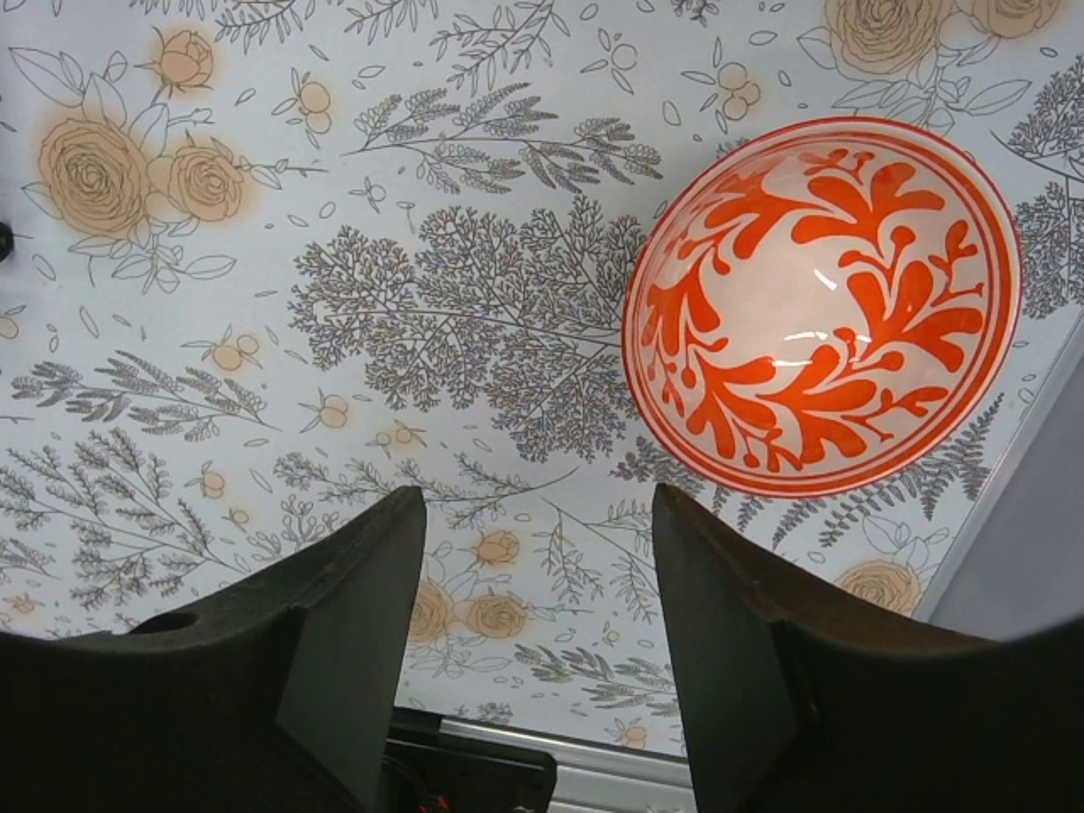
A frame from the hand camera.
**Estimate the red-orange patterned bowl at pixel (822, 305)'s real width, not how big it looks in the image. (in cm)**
~11.3 centimeters

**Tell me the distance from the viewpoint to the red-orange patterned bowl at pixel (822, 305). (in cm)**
~23.3 centimeters

